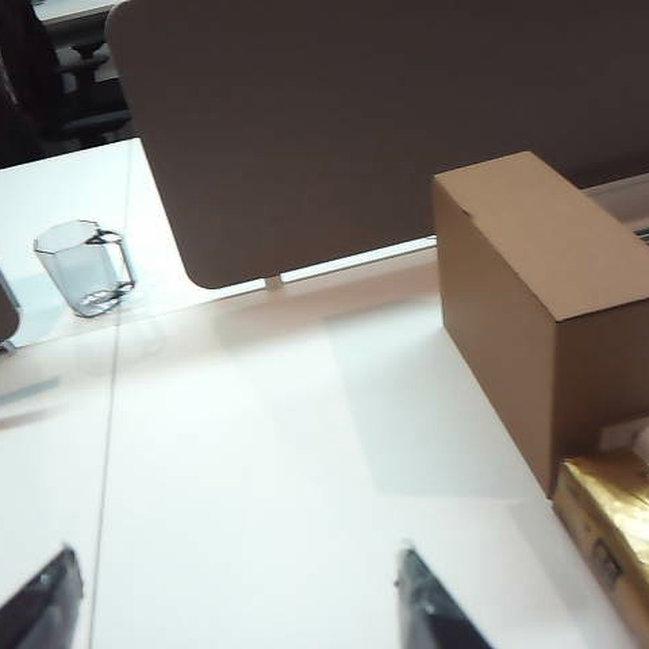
Please estimate the fingertips' distance from the gold tissue pack near (644, 546). (in centimetres)
35.9 cm
What is the projected distance from the fingertips to the upright brown cardboard box near (555, 306) along the approach direction? (in centimetres)
27.5 cm
Is the tool tip left of the upright brown cardboard box near (555, 306)? (yes/no)
yes
